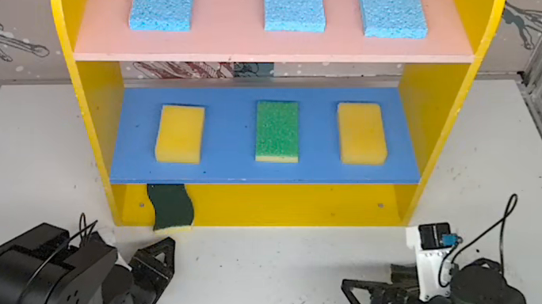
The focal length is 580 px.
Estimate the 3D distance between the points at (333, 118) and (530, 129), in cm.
46.9
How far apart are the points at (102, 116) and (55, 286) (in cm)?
32.9
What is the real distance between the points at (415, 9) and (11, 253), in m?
0.556
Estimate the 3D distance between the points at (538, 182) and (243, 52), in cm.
69.6
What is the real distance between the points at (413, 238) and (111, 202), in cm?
49.1
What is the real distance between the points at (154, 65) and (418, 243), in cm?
72.9
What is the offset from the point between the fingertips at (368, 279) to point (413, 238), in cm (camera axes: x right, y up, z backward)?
3.6, 7.2, 8.0
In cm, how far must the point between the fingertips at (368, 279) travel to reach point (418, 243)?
11.5
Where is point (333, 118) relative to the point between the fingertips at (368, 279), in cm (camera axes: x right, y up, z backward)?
-1.7, 22.6, -17.8
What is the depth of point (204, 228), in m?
0.988
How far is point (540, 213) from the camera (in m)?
1.045
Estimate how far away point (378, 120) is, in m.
0.953
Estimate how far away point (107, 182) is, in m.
0.909
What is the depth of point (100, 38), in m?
0.719
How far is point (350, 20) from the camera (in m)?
0.737
